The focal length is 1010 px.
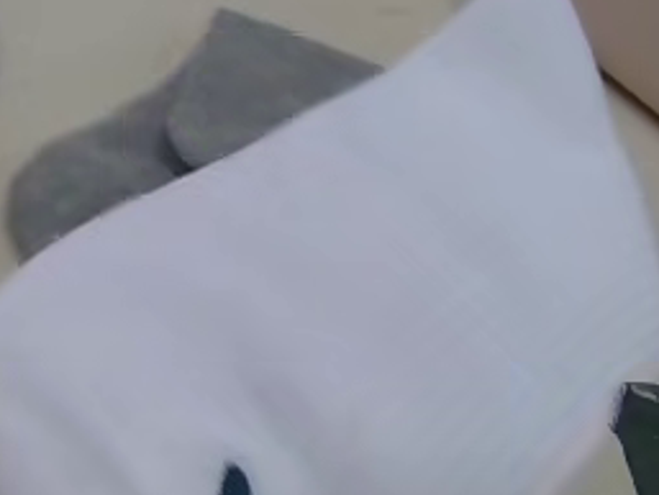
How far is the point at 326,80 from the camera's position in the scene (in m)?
0.24

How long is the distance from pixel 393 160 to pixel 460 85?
0.02 metres

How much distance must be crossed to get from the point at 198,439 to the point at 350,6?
0.690ft

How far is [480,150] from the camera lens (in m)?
0.18

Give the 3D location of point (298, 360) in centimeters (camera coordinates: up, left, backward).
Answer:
(-1.7, 0.5, -15.3)

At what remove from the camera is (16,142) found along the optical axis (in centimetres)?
20.0

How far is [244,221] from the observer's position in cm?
16.7

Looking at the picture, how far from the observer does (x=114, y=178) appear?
0.19m

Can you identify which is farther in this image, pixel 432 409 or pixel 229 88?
pixel 229 88

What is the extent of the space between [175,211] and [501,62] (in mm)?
65

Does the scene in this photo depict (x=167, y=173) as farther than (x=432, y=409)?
Yes

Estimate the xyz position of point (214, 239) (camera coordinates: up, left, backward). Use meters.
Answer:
(0.001, 0.019, -0.164)

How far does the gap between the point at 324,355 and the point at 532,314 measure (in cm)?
3.2

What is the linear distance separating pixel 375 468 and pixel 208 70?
4.57 inches

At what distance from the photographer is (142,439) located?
0.14 meters

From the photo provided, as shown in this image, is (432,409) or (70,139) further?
(70,139)

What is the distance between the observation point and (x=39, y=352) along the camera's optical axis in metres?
0.14

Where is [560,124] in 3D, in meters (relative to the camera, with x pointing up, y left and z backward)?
(0.021, -0.039, -0.183)

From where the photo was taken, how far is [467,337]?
0.15 meters

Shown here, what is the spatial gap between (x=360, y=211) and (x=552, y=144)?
1.42 inches

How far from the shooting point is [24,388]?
0.14 m
